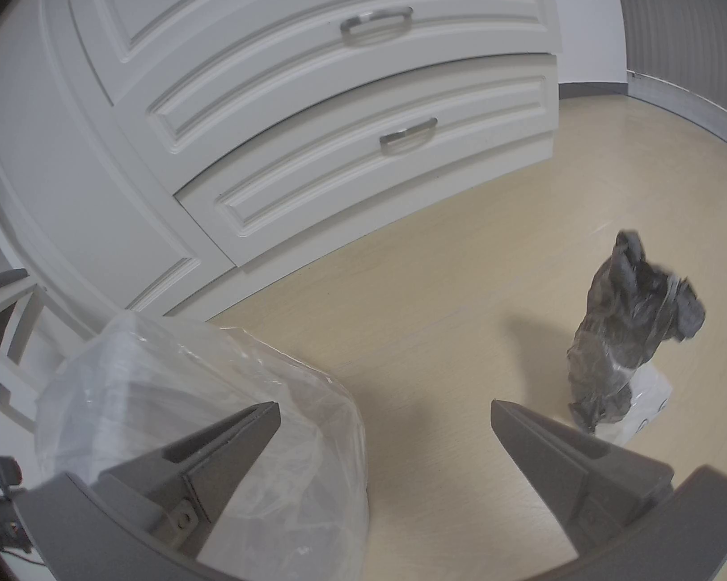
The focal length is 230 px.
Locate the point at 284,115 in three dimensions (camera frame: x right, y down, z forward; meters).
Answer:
(-0.118, -0.250, 0.278)

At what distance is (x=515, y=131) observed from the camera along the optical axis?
0.368 metres

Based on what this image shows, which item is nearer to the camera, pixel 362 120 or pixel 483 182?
pixel 362 120

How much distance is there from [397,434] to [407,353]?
0.100 metres

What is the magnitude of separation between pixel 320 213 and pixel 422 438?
383mm

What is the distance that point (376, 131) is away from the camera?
334 mm

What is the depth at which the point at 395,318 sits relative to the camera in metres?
0.328

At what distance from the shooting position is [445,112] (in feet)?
1.079

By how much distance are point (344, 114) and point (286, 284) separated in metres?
0.338

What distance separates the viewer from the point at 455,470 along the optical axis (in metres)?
0.183

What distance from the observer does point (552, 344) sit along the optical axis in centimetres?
21.6

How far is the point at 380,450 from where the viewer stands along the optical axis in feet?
0.734

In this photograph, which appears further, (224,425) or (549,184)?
(549,184)

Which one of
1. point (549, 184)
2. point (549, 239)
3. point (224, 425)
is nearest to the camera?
point (224, 425)

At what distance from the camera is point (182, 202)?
0.322m

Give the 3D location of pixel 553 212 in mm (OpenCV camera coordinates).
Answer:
(347, -145, 334)

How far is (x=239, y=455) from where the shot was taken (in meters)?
0.061

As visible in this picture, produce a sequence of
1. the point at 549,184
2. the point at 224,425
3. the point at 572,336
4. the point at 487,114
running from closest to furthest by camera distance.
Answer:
1. the point at 224,425
2. the point at 572,336
3. the point at 487,114
4. the point at 549,184

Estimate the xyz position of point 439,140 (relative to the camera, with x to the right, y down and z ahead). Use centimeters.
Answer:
(13.5, -27.5, 36.4)

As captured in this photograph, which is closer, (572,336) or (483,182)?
(572,336)

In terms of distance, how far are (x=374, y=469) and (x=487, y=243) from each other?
0.362 metres

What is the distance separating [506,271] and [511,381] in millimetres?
163

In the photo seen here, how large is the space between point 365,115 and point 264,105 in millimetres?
154
